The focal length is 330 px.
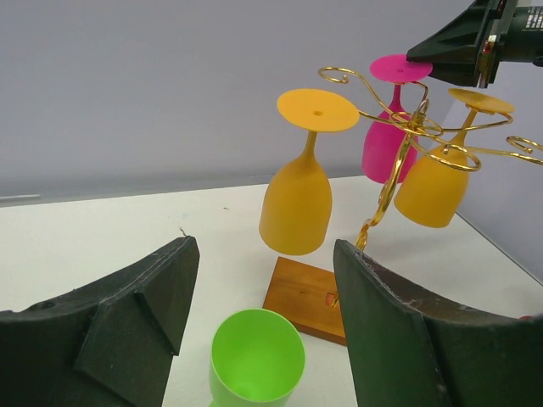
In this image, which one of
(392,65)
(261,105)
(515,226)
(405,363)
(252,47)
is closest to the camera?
(405,363)

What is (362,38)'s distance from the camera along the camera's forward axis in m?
0.674

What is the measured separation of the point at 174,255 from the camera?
117 millimetres

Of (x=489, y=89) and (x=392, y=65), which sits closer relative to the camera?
(x=392, y=65)

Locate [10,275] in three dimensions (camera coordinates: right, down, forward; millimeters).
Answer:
(-379, 98, 470)

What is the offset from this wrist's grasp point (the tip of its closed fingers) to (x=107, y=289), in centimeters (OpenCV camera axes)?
(-3.9, 0.5, -6.4)

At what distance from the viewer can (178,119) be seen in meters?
0.640

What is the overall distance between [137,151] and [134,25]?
9.00 inches

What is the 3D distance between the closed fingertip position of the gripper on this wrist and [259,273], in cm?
42.4

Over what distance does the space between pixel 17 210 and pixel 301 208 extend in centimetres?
52.2

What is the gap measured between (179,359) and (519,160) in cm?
82.9

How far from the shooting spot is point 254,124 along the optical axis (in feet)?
2.339

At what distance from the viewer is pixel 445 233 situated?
0.766 meters

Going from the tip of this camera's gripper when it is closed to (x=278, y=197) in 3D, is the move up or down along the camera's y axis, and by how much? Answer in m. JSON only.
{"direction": "up", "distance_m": 0.026}

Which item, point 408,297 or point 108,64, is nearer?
point 408,297

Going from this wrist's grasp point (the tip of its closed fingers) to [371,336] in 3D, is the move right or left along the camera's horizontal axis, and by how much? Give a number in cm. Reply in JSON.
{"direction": "right", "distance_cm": 3.0}

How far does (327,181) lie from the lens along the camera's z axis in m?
0.354

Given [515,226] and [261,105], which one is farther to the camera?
[515,226]

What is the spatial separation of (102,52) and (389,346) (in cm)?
59.8

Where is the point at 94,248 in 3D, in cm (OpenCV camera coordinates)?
(-29.4, 6.7, 53.7)

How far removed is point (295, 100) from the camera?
0.307m

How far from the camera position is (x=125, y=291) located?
3.33 inches

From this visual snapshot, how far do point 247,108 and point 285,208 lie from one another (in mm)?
397

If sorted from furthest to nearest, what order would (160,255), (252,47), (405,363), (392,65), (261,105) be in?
(261,105), (252,47), (392,65), (160,255), (405,363)

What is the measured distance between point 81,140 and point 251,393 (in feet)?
1.690

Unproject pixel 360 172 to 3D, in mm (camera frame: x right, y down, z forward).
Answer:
(242, -97, 948)

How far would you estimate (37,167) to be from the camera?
592mm
